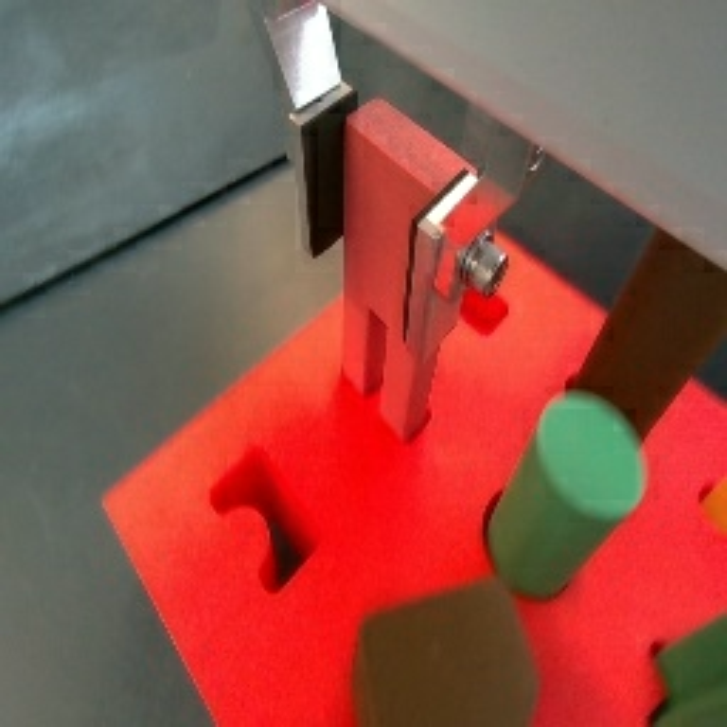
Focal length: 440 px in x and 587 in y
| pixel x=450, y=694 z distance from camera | 0.100 m |
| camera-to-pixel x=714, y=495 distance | 0.181 m |
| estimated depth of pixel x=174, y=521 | 0.168 m |
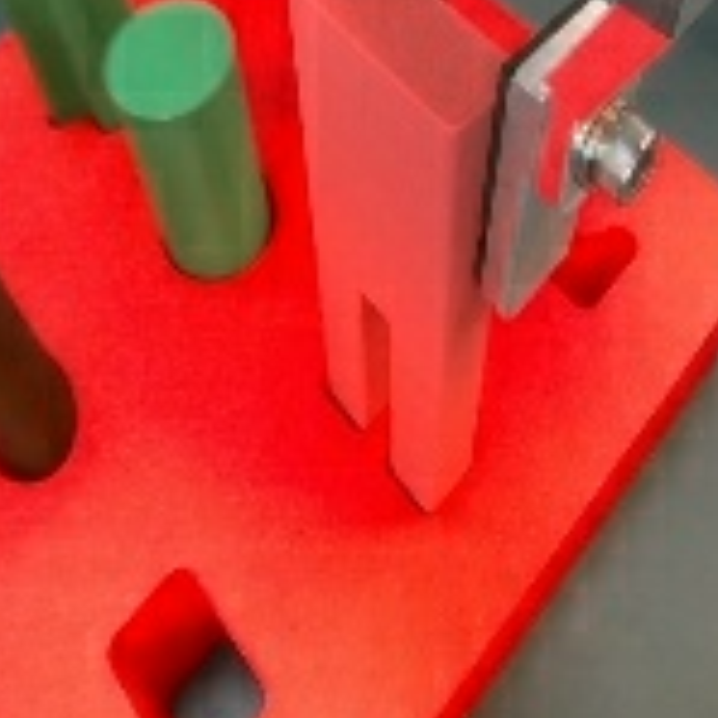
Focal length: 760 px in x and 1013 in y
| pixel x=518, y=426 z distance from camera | 0.198 m |
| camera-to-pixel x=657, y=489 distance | 0.241 m |
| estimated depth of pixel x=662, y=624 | 0.225 m |
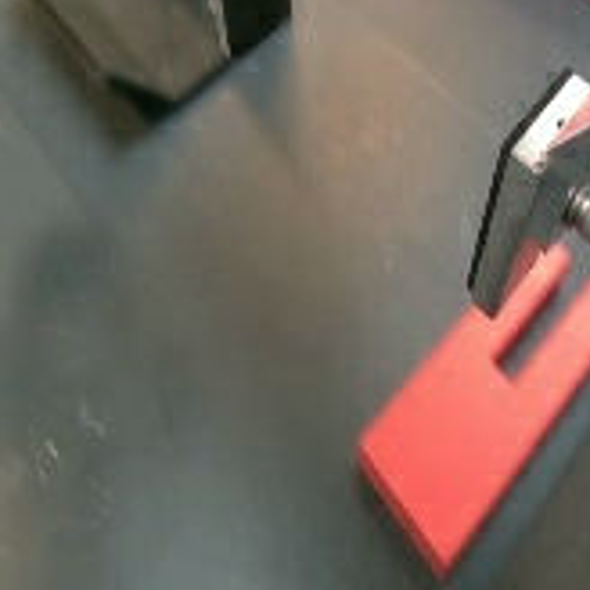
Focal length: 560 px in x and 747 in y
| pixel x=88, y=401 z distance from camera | 0.219 m |
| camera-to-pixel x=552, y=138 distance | 0.102 m |
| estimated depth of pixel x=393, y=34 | 0.289 m |
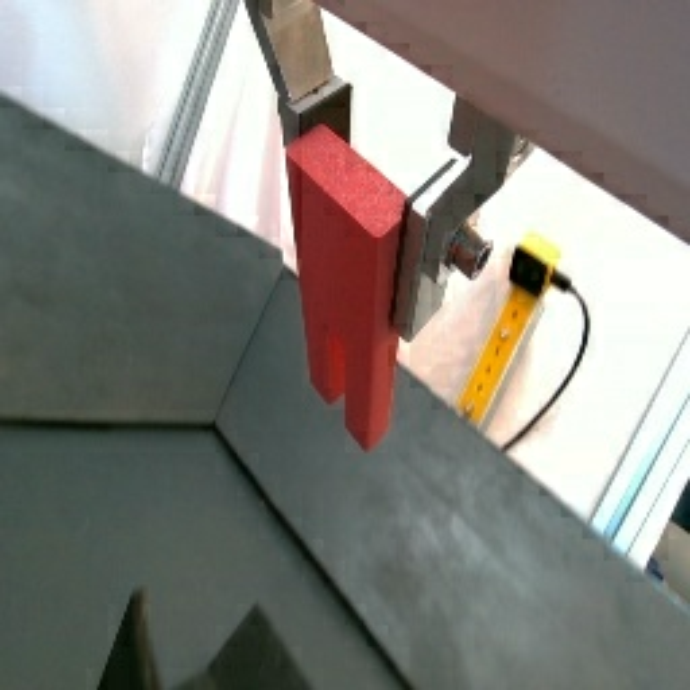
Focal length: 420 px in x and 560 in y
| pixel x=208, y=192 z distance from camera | 0.894 m |
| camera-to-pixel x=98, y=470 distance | 0.343 m |
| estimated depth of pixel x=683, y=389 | 0.439 m |
